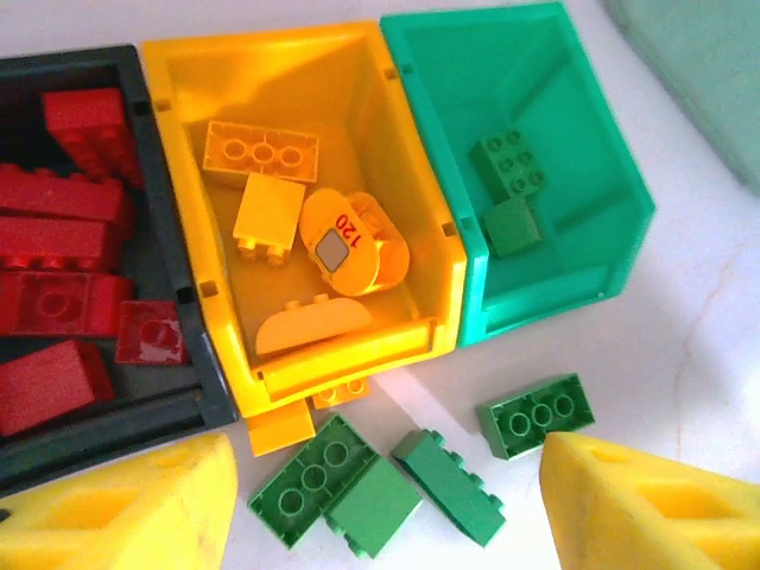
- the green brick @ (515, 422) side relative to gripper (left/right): Right.
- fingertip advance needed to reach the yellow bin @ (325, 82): 22.4 cm.
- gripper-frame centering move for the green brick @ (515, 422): Right: 7.9 cm, down: 12.4 cm.
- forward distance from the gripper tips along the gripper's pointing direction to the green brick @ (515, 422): 14.8 cm.
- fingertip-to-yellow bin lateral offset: Left: 3.5 cm.
